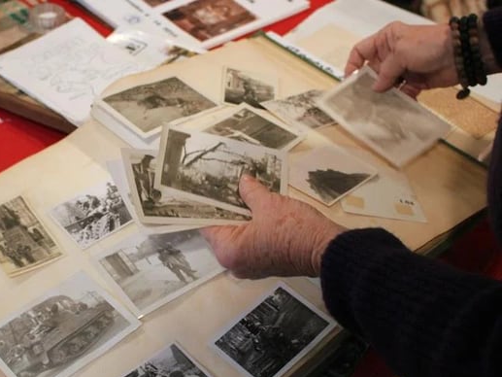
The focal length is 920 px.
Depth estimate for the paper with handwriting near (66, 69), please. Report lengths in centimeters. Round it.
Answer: About 114 centimeters
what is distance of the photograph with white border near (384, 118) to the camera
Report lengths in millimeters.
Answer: About 1061 millimeters
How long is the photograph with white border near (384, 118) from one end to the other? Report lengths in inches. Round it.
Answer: About 5 inches
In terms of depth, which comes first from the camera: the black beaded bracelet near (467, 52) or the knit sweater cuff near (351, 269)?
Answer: The knit sweater cuff
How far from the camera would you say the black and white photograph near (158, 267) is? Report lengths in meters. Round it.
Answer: About 0.88 meters
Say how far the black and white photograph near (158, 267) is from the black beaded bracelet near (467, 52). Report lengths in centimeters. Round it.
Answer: About 42 centimeters
